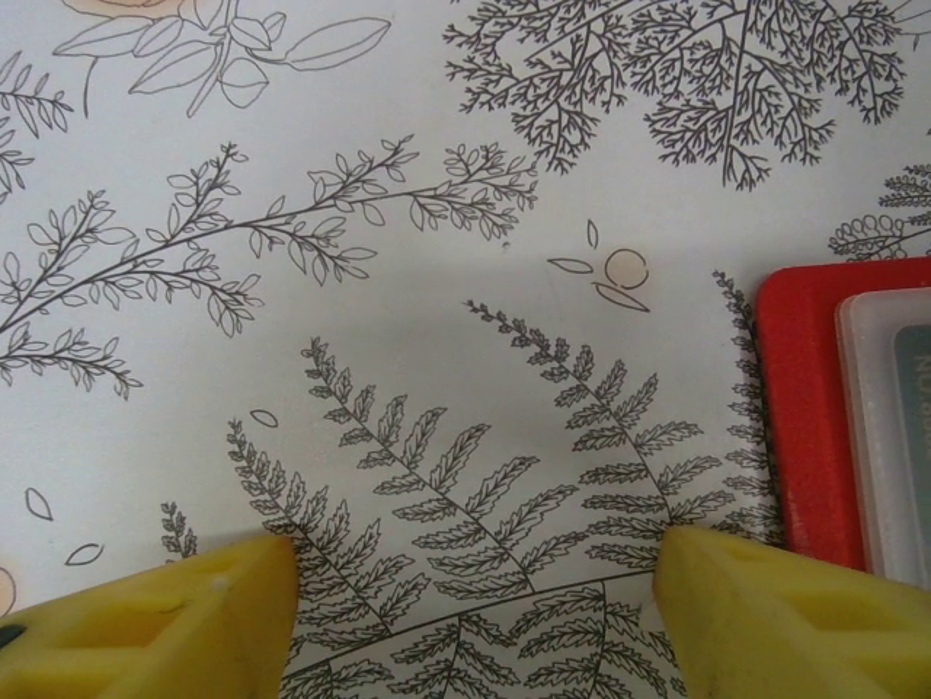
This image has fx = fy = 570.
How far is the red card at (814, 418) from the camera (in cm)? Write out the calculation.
True size: about 4.6 cm
Opposite edges: (787, 537), (850, 263)
Size in pixels = sqrt((850 - 787)^2 + (537 - 263)^2) = 281 px
Depth = focal length * true size / size in pixels = 570 * 4.6 / 281 = 9.3 cm
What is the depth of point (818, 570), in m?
0.073
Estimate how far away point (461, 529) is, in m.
0.095
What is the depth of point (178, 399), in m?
0.100
